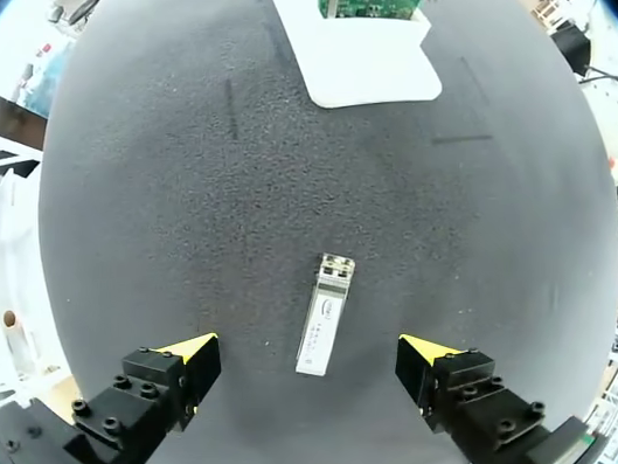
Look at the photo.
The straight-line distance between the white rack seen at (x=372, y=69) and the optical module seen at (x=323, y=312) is 13 centimeters.
